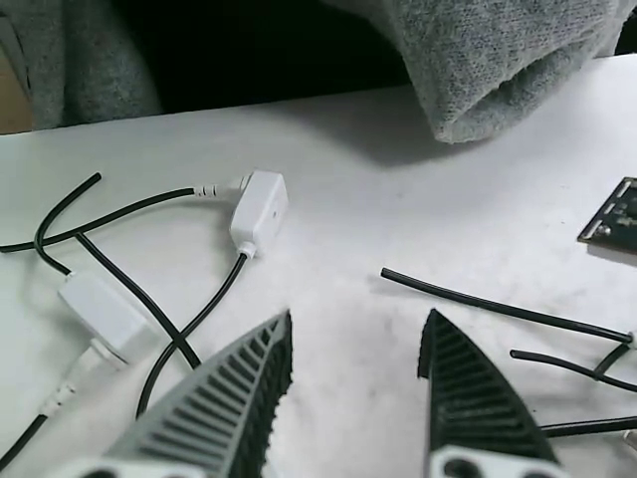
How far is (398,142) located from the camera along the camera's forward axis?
0.308 metres

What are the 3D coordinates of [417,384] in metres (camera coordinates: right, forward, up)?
(0.050, 0.215, -0.071)

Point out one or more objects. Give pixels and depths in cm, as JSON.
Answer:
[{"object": "outlet socket", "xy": [260, 206], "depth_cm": 25.0}]

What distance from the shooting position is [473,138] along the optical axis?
0.979 feet

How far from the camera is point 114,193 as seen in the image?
0.303 metres

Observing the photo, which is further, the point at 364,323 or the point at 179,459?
the point at 364,323

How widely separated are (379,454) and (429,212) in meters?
0.140

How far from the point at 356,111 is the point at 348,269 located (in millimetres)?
135

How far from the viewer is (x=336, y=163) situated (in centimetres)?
30.1

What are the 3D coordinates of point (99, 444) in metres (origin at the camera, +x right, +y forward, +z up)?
(-0.101, 0.215, -0.100)

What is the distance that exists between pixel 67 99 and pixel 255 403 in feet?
1.131

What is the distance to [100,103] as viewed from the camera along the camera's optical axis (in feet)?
1.201

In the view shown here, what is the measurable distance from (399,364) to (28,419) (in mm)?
188

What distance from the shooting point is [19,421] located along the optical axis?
0.745 ft

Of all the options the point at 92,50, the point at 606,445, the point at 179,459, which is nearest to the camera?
the point at 179,459

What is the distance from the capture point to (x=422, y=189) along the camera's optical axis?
0.284 meters

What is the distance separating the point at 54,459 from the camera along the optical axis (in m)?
0.214

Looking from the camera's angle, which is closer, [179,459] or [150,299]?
[179,459]
